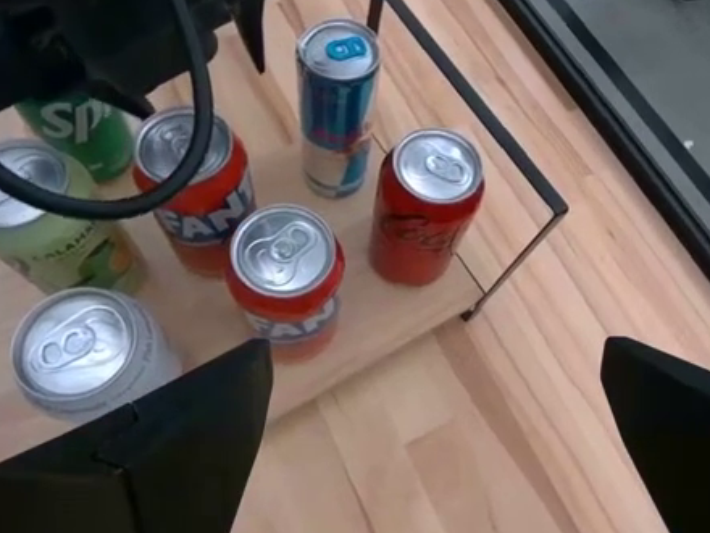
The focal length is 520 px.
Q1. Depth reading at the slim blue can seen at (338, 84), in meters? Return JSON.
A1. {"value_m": 0.322}

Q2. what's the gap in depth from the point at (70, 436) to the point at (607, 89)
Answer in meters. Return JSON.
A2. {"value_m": 1.651}

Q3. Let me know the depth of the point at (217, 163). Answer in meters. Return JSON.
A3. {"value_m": 0.300}

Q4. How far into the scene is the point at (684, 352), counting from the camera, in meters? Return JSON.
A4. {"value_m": 0.450}

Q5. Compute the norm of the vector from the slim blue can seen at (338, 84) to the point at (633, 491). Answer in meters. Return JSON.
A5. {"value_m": 0.379}

